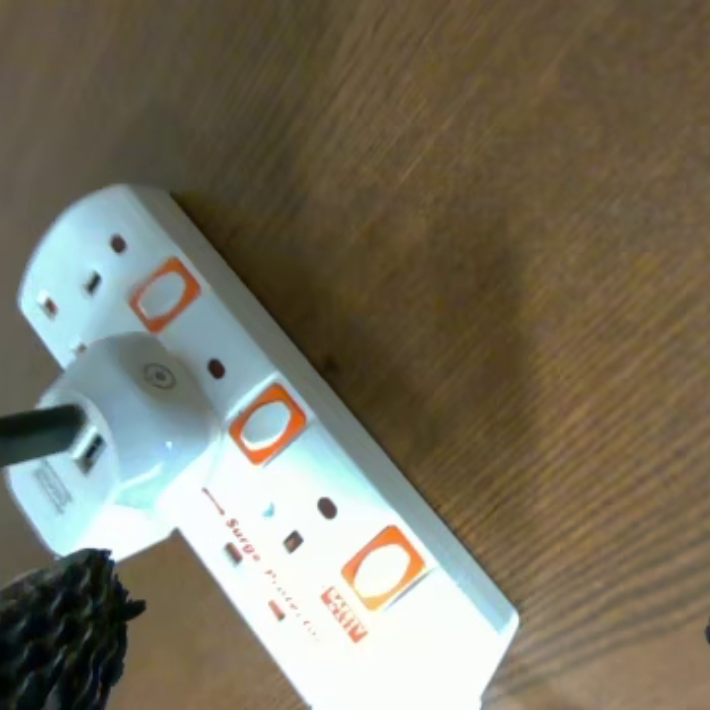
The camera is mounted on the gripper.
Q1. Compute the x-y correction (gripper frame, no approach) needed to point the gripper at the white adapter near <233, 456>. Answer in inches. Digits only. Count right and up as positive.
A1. [-2.3, -1.5]

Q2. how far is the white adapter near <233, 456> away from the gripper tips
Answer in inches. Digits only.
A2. 4.5

